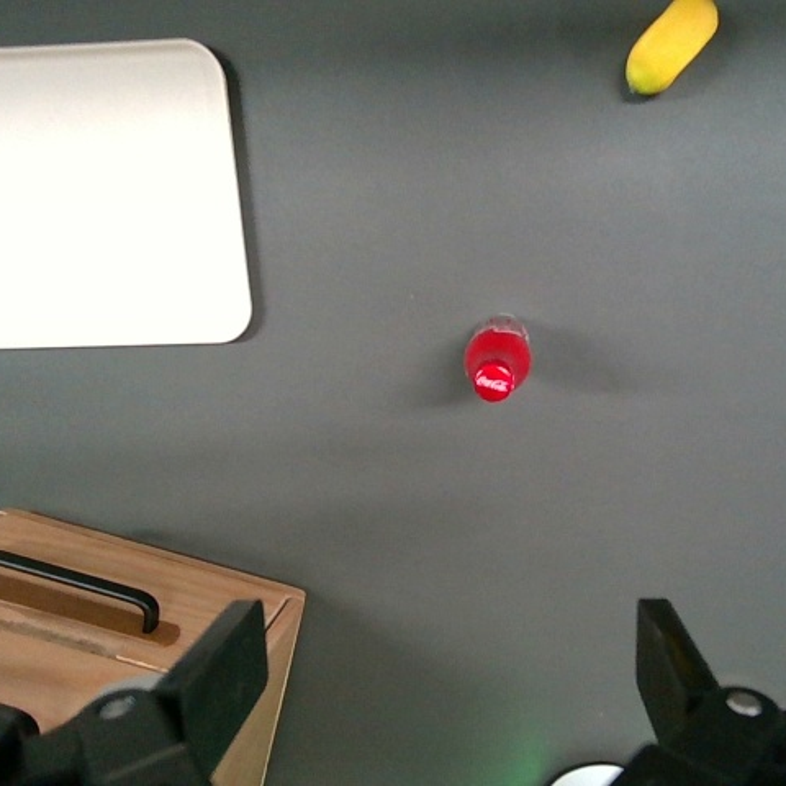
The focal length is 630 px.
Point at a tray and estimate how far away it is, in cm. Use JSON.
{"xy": [92, 197], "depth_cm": 58.3}
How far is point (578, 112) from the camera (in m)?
0.55
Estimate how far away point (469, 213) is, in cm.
57.5
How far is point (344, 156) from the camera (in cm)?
56.8
